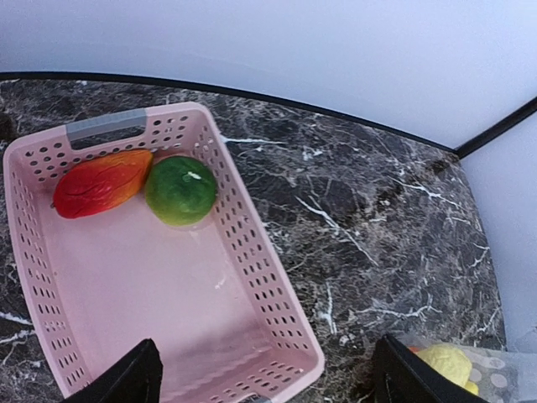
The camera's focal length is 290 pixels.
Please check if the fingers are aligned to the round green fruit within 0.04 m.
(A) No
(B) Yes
A
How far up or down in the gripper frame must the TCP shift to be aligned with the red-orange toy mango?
0.004 m up
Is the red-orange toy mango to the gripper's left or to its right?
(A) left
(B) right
A
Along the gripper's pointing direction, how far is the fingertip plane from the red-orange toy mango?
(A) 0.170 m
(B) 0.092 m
A
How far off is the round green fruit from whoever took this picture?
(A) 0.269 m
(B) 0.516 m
A
